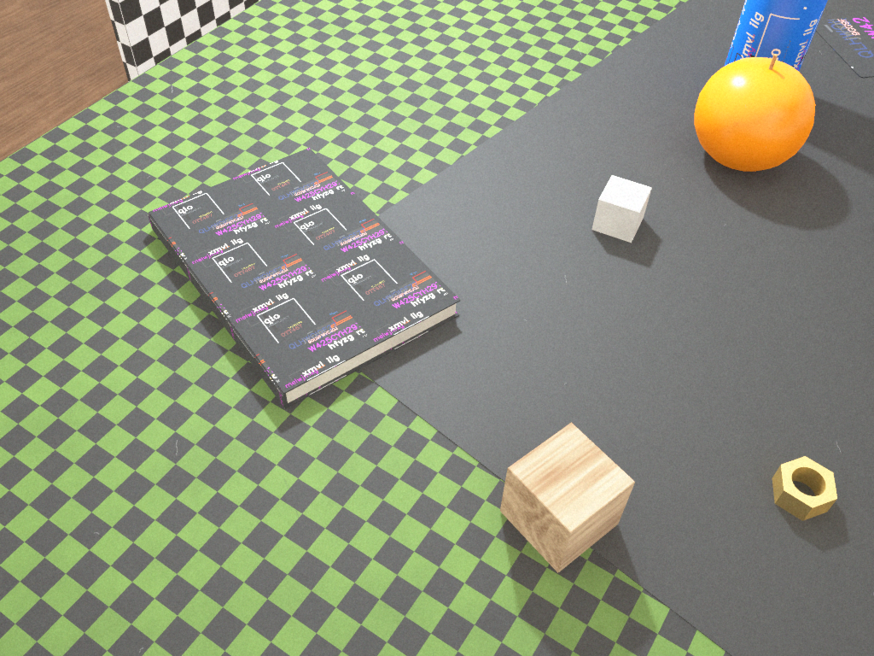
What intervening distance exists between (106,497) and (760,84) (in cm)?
46.1

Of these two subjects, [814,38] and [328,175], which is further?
[814,38]

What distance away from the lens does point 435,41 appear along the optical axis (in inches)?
27.42

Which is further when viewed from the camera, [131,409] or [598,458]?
[131,409]

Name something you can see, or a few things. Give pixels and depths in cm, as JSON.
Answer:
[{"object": "book", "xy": [302, 273], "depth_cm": 50.0}]

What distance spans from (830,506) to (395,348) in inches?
9.42

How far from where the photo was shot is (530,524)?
396 mm

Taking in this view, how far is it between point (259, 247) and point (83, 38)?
215.6 centimetres

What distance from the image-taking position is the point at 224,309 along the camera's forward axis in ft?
1.575

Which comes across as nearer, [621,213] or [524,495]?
[524,495]

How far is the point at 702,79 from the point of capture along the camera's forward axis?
67.0cm

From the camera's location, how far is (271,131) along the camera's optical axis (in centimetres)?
61.1

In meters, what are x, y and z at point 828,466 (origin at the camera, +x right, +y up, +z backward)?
(0.203, -0.072, -0.440)

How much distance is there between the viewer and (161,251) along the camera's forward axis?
52.9cm

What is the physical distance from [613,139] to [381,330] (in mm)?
255

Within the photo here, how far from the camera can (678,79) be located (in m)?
0.670

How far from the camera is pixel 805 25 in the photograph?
59.0cm

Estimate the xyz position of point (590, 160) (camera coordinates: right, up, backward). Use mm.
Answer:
(109, 119, -600)
